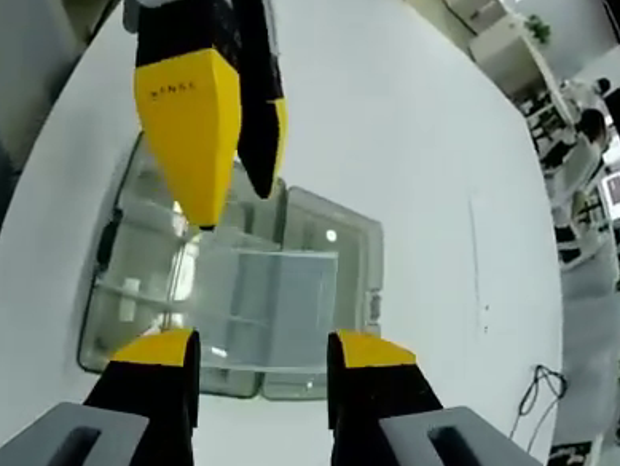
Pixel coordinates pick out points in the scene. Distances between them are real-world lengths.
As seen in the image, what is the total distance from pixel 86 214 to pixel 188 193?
169 mm

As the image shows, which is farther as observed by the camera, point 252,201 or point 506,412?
point 506,412

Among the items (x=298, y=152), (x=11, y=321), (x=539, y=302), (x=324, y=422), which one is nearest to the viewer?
(x=11, y=321)

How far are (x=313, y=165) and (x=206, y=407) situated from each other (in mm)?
244

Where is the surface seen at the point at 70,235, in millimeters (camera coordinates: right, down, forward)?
(-164, 7, 192)

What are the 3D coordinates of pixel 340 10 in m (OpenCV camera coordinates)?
(0.061, -0.358, 0.464)

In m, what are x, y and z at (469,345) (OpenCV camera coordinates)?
(0.230, 0.166, 0.428)

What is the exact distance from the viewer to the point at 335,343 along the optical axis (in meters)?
0.108

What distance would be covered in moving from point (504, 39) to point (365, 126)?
11.546 feet

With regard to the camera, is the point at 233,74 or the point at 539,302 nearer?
the point at 233,74

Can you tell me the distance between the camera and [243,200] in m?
0.277

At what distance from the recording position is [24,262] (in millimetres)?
167

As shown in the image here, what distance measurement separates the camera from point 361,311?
29.3cm

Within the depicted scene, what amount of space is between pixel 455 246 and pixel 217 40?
1.498 ft

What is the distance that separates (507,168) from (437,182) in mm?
374

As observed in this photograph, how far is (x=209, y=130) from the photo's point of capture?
0.077m

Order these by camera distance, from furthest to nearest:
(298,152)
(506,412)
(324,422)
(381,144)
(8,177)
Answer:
1. (506,412)
2. (381,144)
3. (298,152)
4. (324,422)
5. (8,177)

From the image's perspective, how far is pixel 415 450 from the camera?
54 mm

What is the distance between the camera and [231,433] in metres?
0.226

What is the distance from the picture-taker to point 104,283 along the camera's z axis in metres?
0.164

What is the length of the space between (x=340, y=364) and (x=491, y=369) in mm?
502

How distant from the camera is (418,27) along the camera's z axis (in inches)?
25.21
